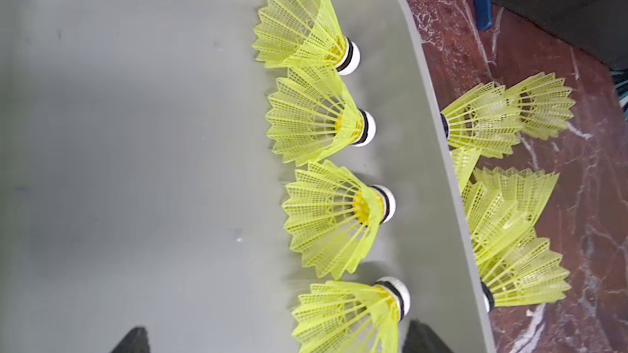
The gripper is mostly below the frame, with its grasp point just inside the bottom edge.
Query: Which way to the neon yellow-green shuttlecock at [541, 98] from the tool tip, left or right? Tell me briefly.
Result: Hmm, right.
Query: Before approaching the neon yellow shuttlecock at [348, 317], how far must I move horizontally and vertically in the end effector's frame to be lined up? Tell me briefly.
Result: The gripper should go 4.2 centimeters right and 10.7 centimeters down.
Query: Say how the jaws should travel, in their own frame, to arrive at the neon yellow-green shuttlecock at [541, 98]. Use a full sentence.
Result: Move the gripper 25.7 centimeters right, 5.2 centimeters down and 27.6 centimeters forward.
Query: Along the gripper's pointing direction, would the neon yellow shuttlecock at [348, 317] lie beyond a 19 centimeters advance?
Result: No
